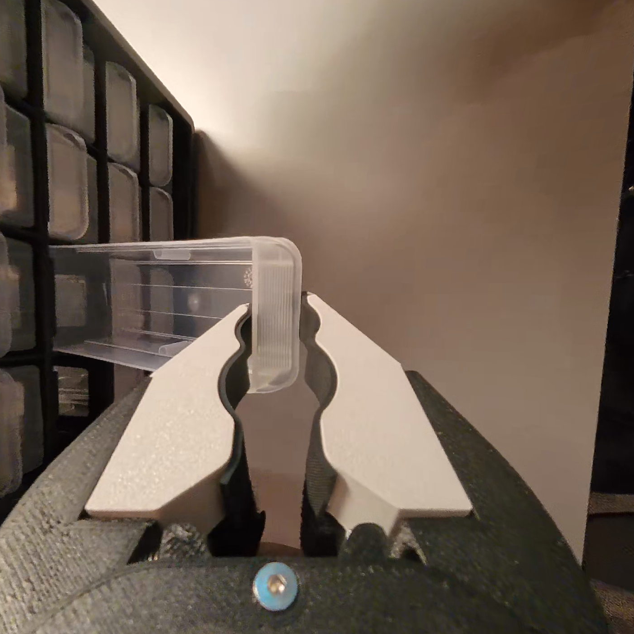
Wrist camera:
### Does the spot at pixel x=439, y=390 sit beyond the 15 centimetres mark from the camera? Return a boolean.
true

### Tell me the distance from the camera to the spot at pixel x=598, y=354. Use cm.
29.2 centimetres.

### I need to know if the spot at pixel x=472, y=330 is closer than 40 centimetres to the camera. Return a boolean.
true

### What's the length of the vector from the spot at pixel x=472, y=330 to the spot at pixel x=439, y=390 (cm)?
Around 5.4 centimetres, point to point.

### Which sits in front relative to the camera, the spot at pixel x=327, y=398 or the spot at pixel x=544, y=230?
The spot at pixel x=327, y=398 is closest.

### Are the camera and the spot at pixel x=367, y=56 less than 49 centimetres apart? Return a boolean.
true

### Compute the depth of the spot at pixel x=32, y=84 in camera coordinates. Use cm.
16.8 centimetres from the camera.

